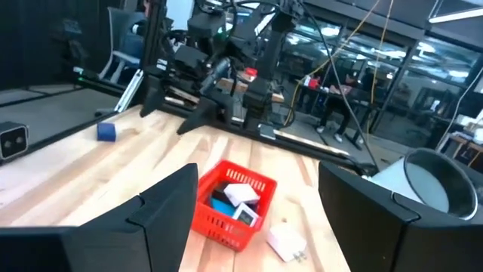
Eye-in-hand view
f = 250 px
Operator: narrower than 20 millimeters, the white plug block at [287, 242]? Return a boolean.
Robot: False
Operator: Could you tell me how long the white plug block at [287, 242] is in the real world?
Robot: 66 millimeters or so.
Operator: How far does the camera sit from the white plug block at [287, 242]?
Robot: Estimated at 352 millimeters.
